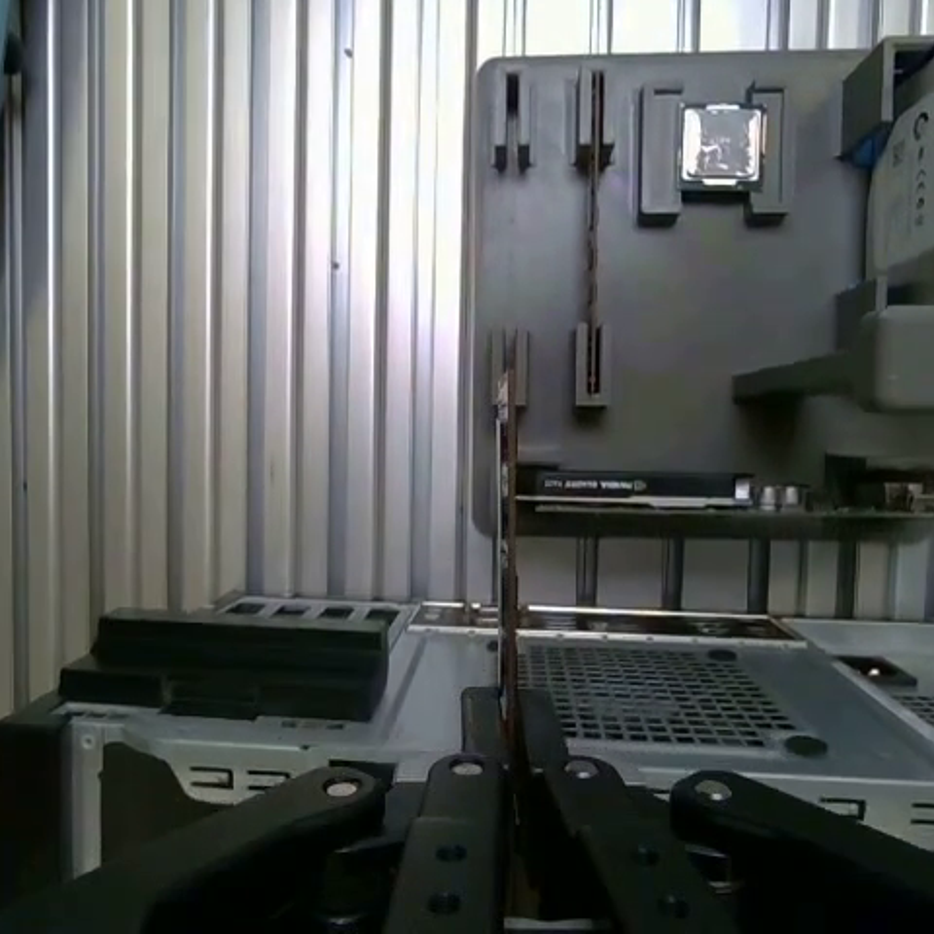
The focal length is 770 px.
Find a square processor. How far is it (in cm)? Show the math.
Location: (720, 135)
Endpoints: (721, 104), (721, 189)
Size in the image = 189 - 104 = 85 px
Physical size ≈ 3.6 cm
Distance from the camera = focal length × physical size / size in the image = 770 × 3.6 / 85 = 32.6 cm
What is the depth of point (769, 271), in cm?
33.8
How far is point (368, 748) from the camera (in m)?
0.19
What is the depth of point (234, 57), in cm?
35.5
